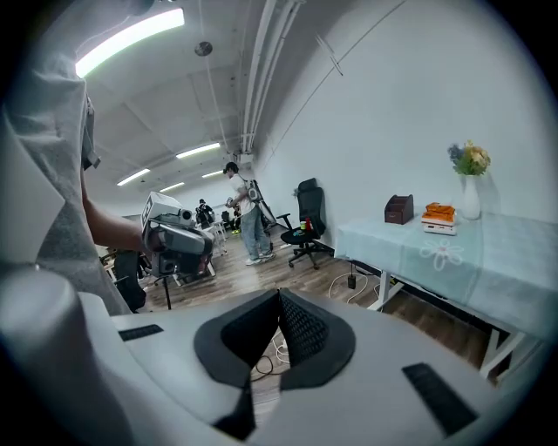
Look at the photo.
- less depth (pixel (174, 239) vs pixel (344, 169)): Pixel (174, 239)
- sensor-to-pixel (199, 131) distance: 2.85 m
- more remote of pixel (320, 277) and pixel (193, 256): Pixel (320, 277)
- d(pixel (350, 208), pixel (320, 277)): 0.85 m
